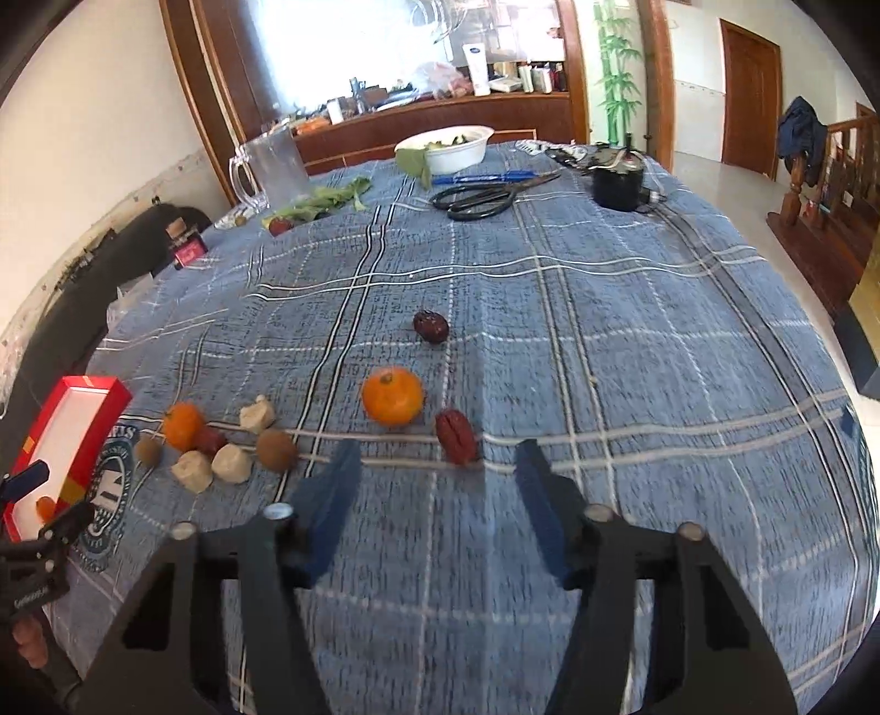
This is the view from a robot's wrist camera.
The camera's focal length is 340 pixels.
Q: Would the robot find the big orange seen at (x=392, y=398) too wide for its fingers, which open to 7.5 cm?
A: Nope
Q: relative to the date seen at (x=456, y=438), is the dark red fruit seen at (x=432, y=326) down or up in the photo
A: Up
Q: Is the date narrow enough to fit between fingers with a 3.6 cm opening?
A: Yep
